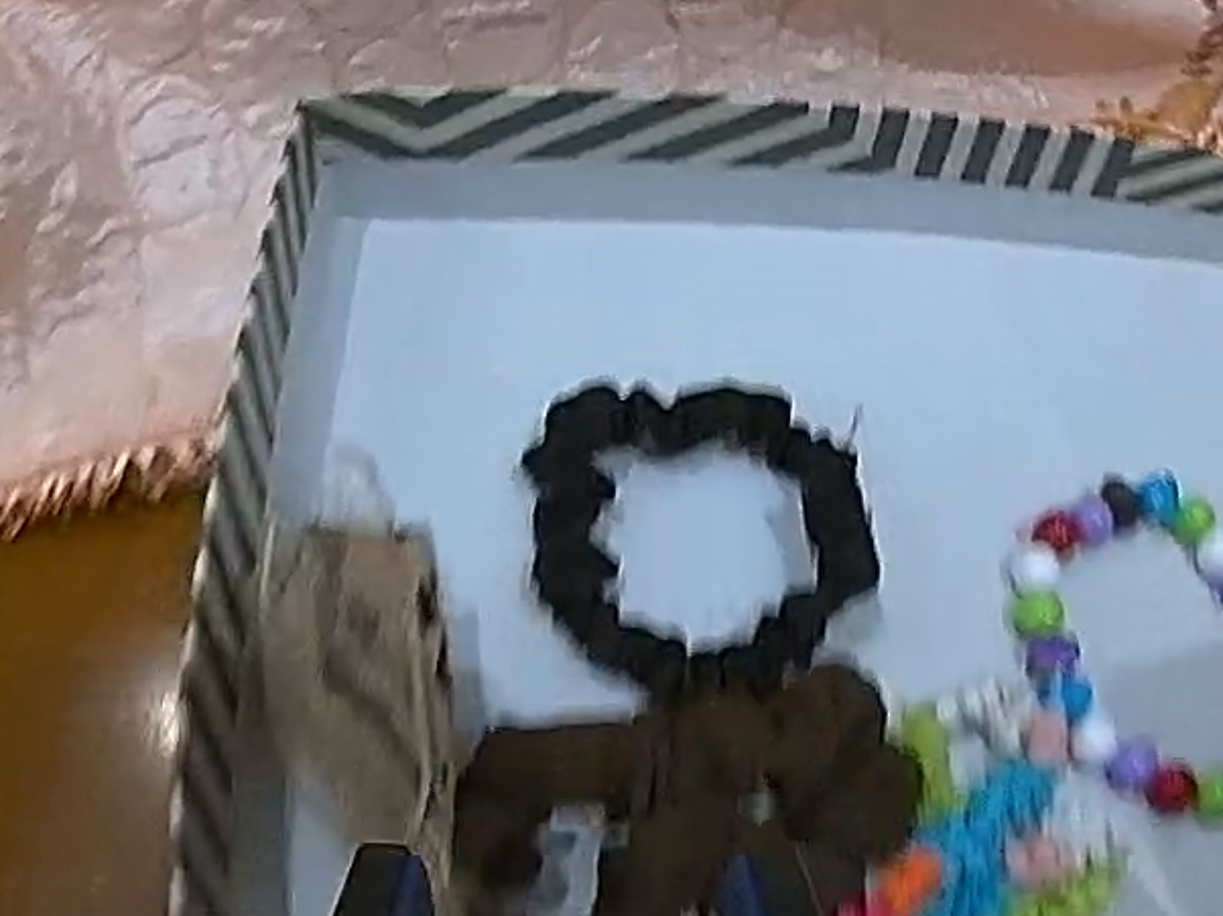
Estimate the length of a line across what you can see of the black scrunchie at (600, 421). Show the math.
Physical size ≈ 6.0 cm
Edges: (535, 553), (869, 528)
Size in the image = √((869 - 535)² + (553 - 528)²) = 335 px
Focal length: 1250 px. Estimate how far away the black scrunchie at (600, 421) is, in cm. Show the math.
Depth = focal length · physical size / size in the image = 1250 · 6.0 / 335 = 22.4 cm
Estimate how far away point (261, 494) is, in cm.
20.7
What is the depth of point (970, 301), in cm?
26.6
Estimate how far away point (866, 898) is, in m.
0.18
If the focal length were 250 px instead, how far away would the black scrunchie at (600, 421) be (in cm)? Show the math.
Depth = focal length · physical size / size in the image = 250 · 6.0 / 335 = 4.5 cm
